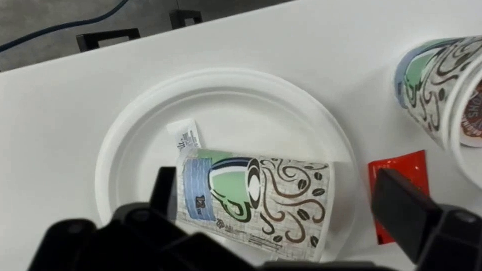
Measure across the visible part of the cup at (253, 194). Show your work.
True span ≈ 6.6 cm
Opposite edges: (248, 245), (258, 155)
Span in the image = √((258 − 248)² + (245 − 155)²) = 91 px
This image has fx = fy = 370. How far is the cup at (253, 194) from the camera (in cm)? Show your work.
Depth = focal length × true span / span in the image = 370 × 6.6 / 91 = 26.8 cm
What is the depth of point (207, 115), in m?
0.310
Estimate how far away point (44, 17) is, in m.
1.162
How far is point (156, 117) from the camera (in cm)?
30.9
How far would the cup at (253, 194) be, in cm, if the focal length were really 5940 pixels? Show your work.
Depth = focal length × true span / span in the image = 5940 × 6.6 / 91 = 430.8 cm
